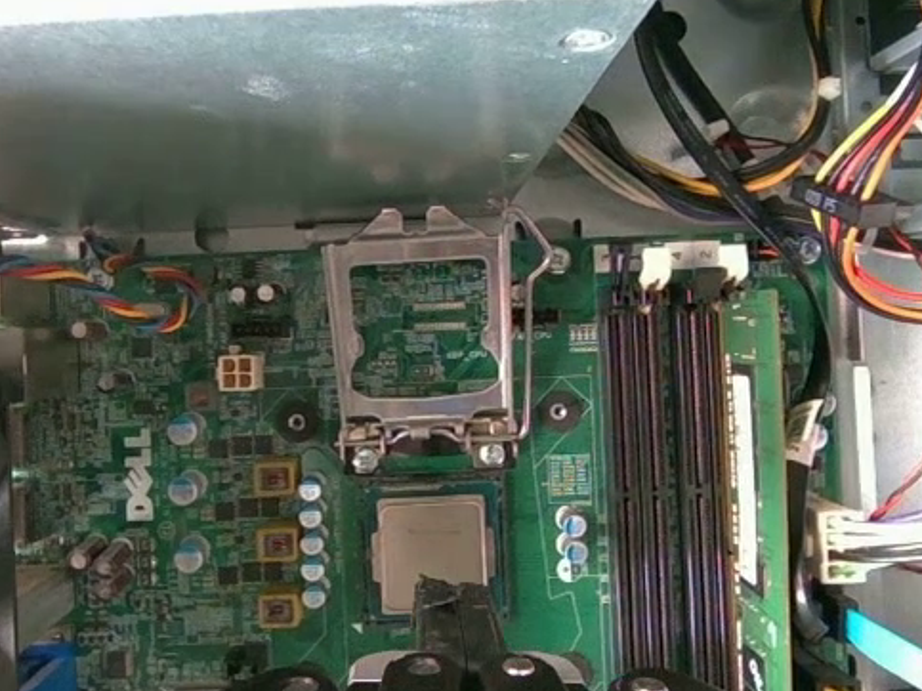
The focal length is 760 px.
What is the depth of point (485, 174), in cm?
16.9
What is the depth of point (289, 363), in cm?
22.0
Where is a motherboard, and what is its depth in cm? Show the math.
Position in the image: (241, 541)
Edges: (27, 510), (783, 465)
Size in the image = sqrt((783 - 27)^2 + (510 - 465)^2) = 757 px
Actual size: about 20.7 cm
Depth = focal length * actual size / size in the image = 760 * 20.7 / 757 = 20.8 cm
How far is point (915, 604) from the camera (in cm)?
23.1
